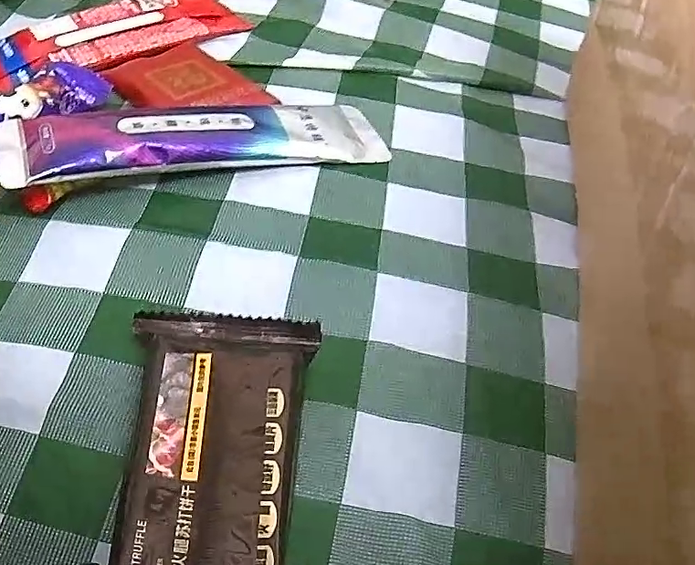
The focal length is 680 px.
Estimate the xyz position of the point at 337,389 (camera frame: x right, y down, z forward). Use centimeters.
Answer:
(-0.3, 3.2, 20.7)

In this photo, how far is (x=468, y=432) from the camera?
8.01 inches

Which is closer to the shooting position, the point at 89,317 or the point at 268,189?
the point at 89,317

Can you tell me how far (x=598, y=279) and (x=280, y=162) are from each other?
13.2 cm

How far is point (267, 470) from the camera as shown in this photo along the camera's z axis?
0.476ft

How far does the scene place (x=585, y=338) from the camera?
0.230 m

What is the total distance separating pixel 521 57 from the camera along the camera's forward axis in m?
0.369

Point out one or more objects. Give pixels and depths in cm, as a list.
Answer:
- dark brown truffle-ham cracker pack (214,504): 13.7 cm

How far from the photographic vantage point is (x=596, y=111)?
0.908 feet

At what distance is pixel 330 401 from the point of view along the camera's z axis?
0.668 feet

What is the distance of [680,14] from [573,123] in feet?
0.478

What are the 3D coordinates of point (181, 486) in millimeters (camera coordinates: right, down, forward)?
(-35, 44, 139)

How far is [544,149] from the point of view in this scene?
1.044ft

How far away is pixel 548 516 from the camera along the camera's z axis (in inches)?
7.40

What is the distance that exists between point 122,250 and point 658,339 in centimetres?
17.7

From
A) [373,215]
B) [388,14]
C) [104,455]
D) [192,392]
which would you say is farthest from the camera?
[388,14]

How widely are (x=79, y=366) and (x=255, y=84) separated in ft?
0.548
